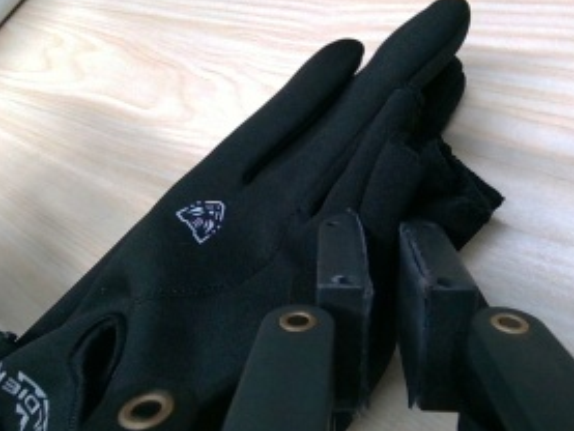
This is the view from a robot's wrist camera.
distance camera point column 154, row 299
Use mm. Around 131 mm
Camera-to-point column 361, row 164 range (mm)? Around 115 mm
What's the distance to point column 98, row 353 from the camera position (mm)? Around 130 mm
distance camera point column 214, row 208
Use mm. Around 143 mm
